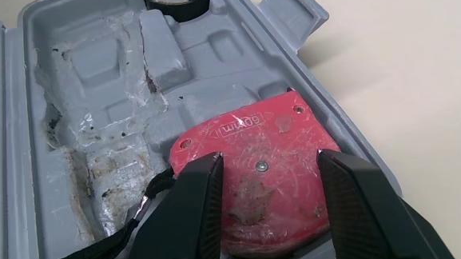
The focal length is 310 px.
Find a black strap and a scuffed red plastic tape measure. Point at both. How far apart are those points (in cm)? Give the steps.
Black strap: at (99, 254), depth ~ 10.0 cm
Scuffed red plastic tape measure: at (268, 140), depth ~ 11.0 cm
Difference across the image ~ 6.6 cm
Depth difference = 11.0 - 10.0 = 1.0 cm
Distance = sqrt(difference across the image**2 + depth difference**2) = sqrt(6.6**2 + 1.0**2) = 6.7 cm
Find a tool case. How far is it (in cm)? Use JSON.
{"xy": [96, 82], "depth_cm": 17.6}
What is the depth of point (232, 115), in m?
0.118
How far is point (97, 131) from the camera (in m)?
0.156
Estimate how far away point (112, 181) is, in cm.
13.7
